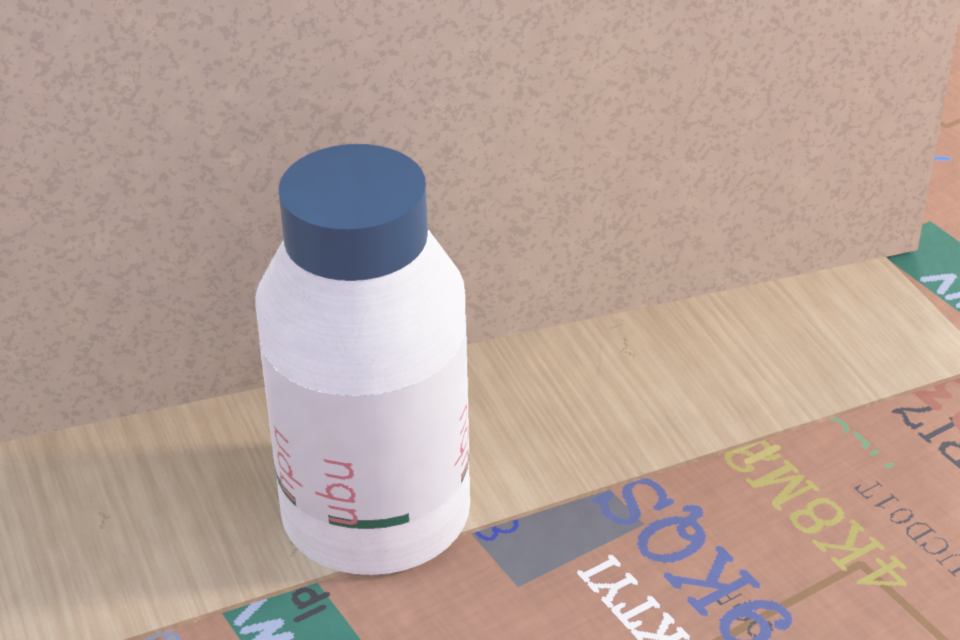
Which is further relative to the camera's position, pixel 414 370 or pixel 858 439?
pixel 858 439

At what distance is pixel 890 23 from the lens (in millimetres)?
440

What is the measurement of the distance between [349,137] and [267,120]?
0.81 inches

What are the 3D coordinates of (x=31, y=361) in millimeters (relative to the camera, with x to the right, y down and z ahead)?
(-108, 10, 426)

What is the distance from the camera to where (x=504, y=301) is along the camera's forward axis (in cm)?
45.9

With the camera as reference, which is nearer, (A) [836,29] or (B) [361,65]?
(B) [361,65]

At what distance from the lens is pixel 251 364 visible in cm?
44.7

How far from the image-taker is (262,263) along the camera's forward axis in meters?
0.428

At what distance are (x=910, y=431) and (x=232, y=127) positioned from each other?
0.594 ft

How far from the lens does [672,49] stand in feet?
1.395

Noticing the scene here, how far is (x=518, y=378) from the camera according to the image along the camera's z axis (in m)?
0.454

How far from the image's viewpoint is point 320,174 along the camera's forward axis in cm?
36.4

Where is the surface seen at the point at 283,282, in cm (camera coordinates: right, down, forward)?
(-4.1, -0.8, 36.6)

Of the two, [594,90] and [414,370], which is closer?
[414,370]

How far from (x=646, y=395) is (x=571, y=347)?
0.026m

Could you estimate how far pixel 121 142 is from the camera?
15.58 inches

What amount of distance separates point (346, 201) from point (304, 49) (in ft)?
0.179

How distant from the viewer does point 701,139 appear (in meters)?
0.445

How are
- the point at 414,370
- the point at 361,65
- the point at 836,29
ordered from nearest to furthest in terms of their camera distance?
the point at 414,370 < the point at 361,65 < the point at 836,29

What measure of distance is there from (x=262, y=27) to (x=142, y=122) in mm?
34

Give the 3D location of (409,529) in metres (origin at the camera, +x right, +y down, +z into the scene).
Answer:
(-0.016, 0.047, 0.396)

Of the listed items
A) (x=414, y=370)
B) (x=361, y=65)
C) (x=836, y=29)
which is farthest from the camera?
(x=836, y=29)

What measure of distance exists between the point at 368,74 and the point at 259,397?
0.306 ft
